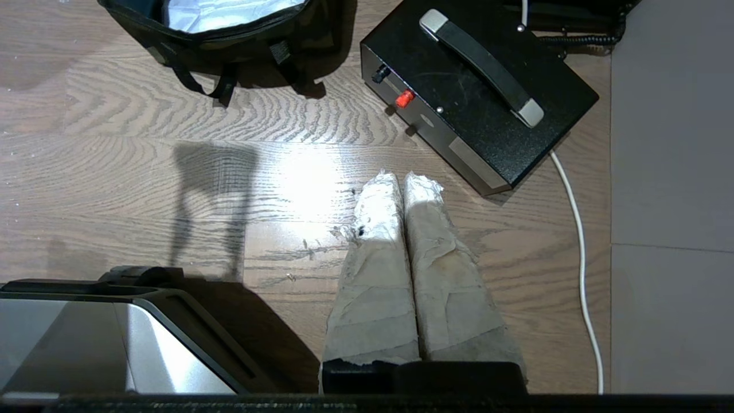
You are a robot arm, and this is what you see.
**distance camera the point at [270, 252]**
23.6 inches.

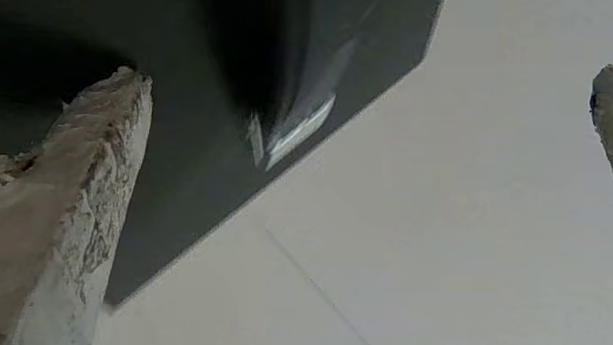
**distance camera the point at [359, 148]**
16.5 inches.

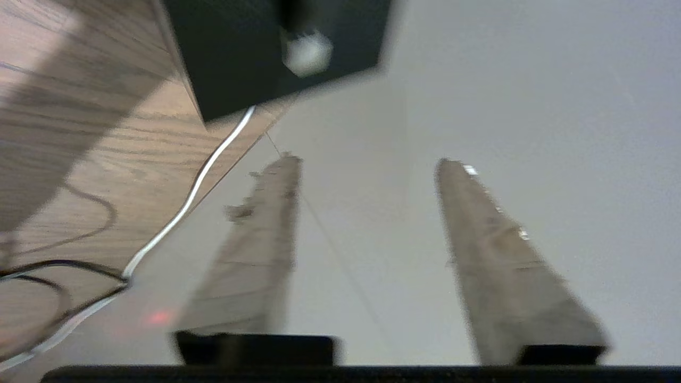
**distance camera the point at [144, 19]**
12.8 inches.

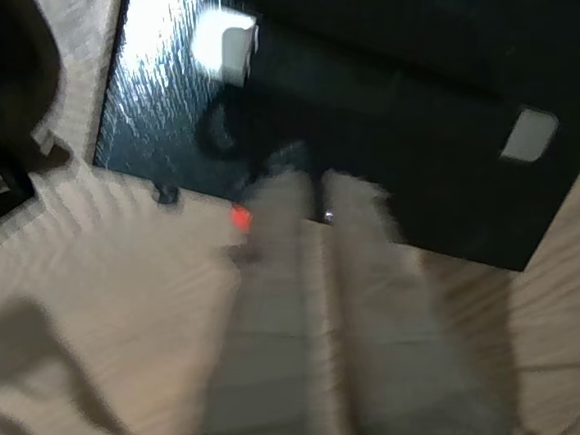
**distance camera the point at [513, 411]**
23.7 inches.

